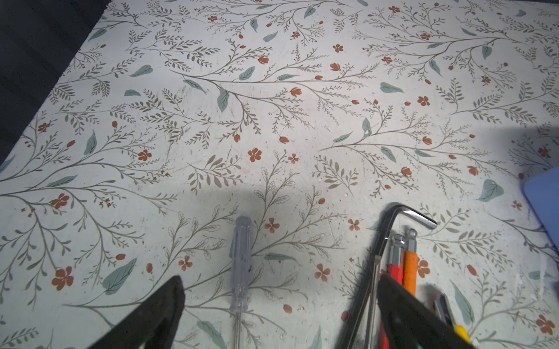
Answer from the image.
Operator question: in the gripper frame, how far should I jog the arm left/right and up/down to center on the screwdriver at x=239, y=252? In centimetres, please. left 3.5 cm, down 5.1 cm
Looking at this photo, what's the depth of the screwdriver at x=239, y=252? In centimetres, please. approximately 17.8 cm
